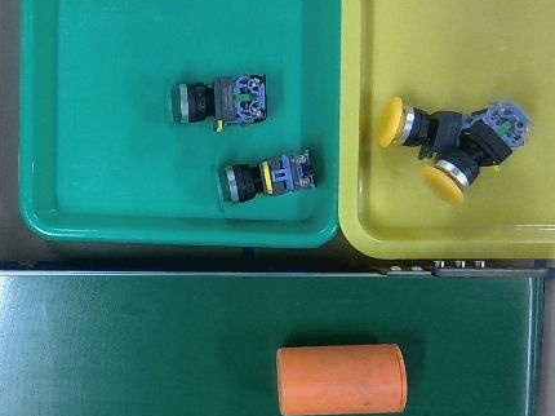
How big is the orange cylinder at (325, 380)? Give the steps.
Actual size: about 8.6 cm
Edge pixels: (278, 382), (406, 377)
Apparent size = sqrt((406 - 278)^2 + (382 - 377)^2) = 128 px
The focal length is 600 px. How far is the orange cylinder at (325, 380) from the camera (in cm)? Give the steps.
Distance from the camera = focal length * actual size / apparent size = 600 * 8.6 / 128 = 40.3 cm
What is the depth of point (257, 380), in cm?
43.0
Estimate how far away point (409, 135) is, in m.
0.450
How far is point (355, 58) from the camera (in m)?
0.450
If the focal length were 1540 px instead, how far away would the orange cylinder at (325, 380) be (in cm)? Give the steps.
Distance from the camera = focal length * actual size / apparent size = 1540 * 8.6 / 128 = 103.5 cm
